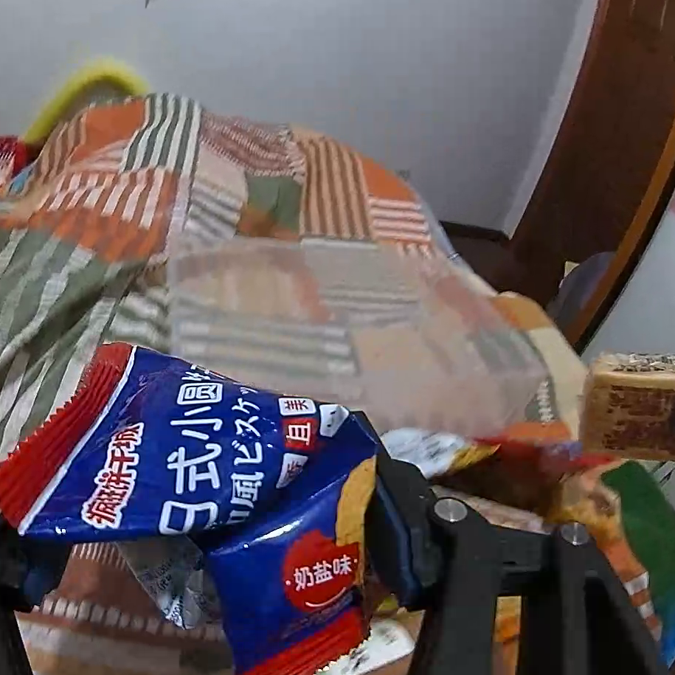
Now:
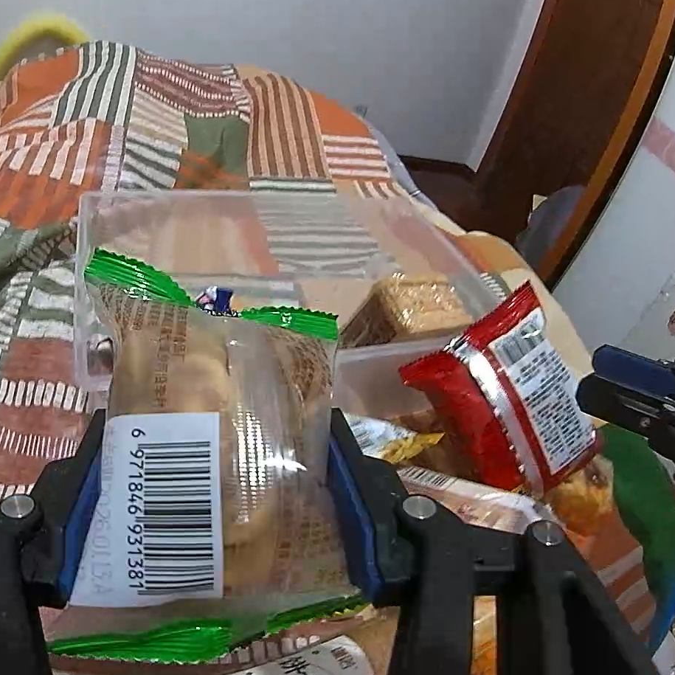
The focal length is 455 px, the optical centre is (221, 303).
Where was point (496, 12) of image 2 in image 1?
[535, 78]
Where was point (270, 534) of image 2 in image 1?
moved
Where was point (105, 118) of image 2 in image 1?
[173, 168]
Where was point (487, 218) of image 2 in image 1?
[520, 282]
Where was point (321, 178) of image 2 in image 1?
[367, 239]
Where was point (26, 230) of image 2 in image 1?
[112, 262]
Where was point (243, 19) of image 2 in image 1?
[295, 79]
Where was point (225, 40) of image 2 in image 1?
[276, 99]
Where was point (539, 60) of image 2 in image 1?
[575, 125]
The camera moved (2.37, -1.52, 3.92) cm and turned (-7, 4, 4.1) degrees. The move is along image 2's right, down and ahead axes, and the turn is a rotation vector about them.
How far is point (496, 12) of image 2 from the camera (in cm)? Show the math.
Match in image 1: (535, 78)
Lens distortion: too large to triangulate
Depth ≈ 150.1 cm
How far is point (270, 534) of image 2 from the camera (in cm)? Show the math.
Match in image 1: it moved, so can't triangulate
Depth ≈ 8.2 cm
